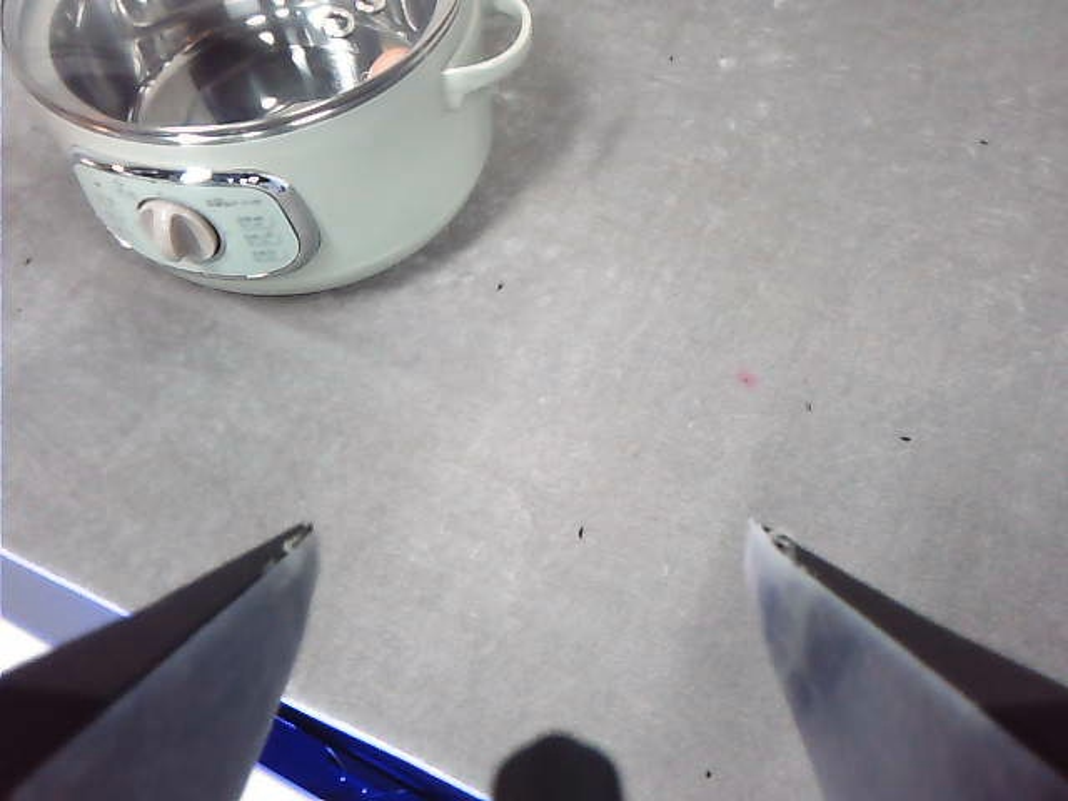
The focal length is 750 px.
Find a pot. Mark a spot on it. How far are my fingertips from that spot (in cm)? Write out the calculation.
Where the fingertips would meet: at (553, 578), depth: about 12.3 cm
Pot: at (319, 201), depth: about 37.3 cm
Forward = object depth - fingertip depth = 37.3 - 12.3 = 25.0 cm
Right of the fingertips: about -11.4 cm
Down from the fingertips: about -12.7 cm
Straight-line distance = sqrt(forward^2 + right^2 + down^2) = sqrt(25.0^2 + (-11.4)^2 + (-12.7)^2) = 30.3 cm
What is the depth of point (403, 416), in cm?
41.9
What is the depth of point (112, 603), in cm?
37.2
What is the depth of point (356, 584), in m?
0.376
